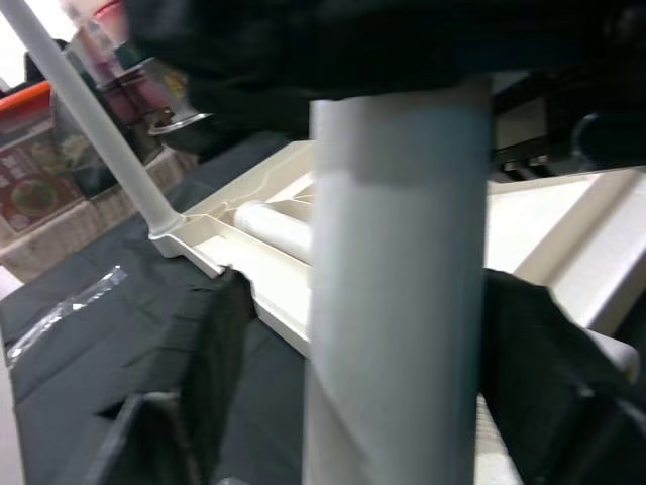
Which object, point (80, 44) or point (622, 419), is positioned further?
point (80, 44)

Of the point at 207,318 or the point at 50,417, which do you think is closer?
the point at 207,318

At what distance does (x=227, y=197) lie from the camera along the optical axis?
0.567 m

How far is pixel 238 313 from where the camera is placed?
0.097 meters

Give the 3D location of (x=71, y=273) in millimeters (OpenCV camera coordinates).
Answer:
(-404, 50, 646)

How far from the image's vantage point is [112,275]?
1.871ft

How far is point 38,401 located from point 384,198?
0.466 metres

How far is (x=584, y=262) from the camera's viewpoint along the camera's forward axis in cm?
27.0

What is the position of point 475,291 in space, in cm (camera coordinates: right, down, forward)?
(2.9, 1.0, 8.0)

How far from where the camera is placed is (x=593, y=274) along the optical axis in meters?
0.258

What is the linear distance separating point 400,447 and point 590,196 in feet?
0.989

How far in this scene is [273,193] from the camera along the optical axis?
54.9 cm

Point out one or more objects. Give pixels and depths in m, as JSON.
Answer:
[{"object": "leg", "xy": [395, 303], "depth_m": 0.077}]

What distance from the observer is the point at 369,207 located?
0.250 ft

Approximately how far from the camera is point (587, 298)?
0.243 meters

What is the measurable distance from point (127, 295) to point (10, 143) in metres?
0.698

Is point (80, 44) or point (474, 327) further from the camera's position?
point (80, 44)
